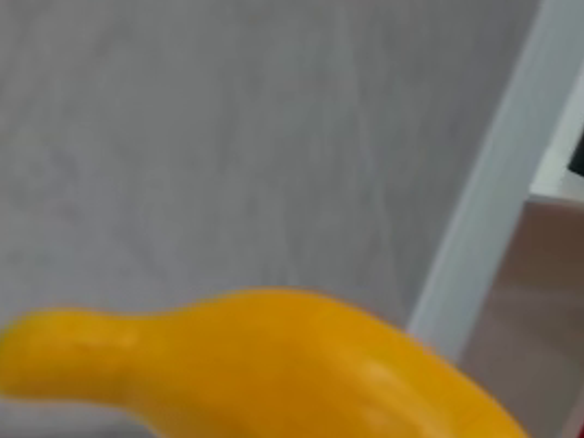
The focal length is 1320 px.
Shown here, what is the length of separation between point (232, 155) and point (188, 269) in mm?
63

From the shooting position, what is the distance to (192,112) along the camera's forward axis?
0.625 meters

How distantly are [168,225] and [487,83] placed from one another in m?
0.228

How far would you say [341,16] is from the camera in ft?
2.174

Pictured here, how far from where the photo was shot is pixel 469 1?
2.390ft

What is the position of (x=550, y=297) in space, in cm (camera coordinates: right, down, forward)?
(42.5, 12.8, 225.8)

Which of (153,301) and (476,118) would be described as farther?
(476,118)

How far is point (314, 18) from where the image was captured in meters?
0.651

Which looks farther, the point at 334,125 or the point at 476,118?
the point at 476,118

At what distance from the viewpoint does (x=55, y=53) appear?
1.823 feet

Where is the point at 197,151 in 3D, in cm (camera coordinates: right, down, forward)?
(-4.6, -3.2, 63.8)

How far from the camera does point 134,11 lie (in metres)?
0.574

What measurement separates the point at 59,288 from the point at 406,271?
0.829ft

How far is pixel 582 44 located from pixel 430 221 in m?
0.140

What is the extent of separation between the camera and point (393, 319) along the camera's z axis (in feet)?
2.671

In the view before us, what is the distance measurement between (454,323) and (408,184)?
122mm

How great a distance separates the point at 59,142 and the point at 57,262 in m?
0.063

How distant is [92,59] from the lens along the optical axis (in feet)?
1.873

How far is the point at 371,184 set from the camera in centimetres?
74.0

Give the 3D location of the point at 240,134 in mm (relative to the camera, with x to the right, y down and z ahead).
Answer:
(-25, -42, 652)
